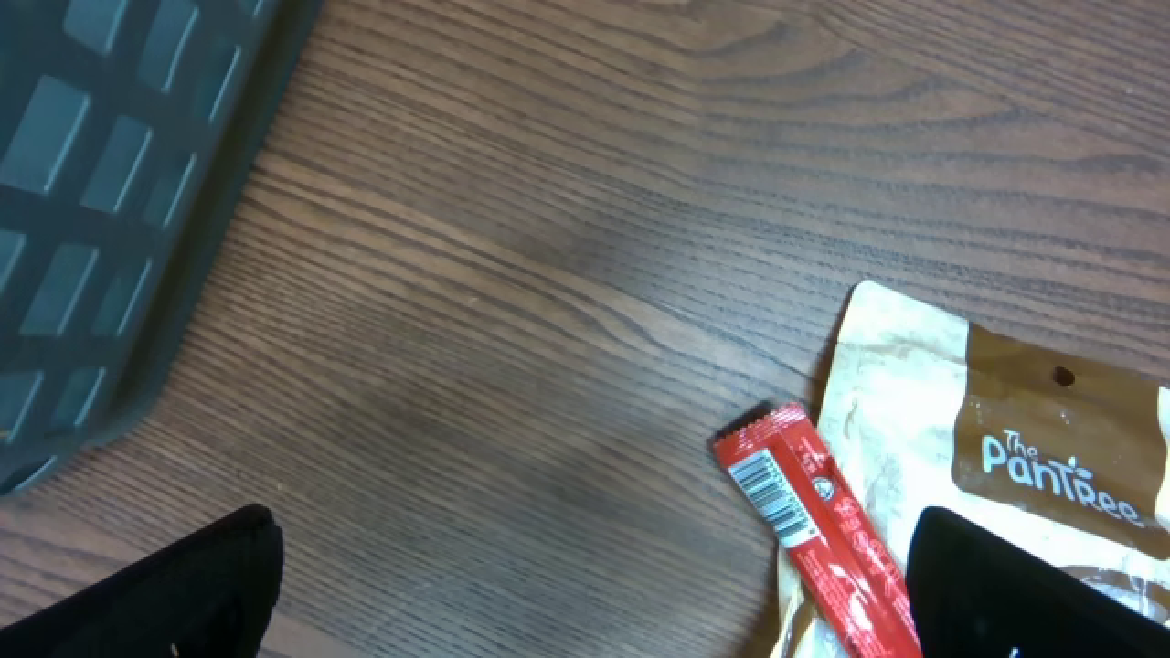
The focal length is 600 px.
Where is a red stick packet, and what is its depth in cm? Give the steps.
Pixel: (774, 456)
Edges: (794, 562), (864, 520)
Span in pixels = √((864 − 794)² + (562 − 520)²) = 82 px
Actual span ≈ 2.8 cm
Distance from the camera = focal length × actual span / span in pixels = 600 × 2.8 / 82 = 20.5 cm
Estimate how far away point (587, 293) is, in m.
0.224
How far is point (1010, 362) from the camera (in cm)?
21.2
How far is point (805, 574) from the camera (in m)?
0.201
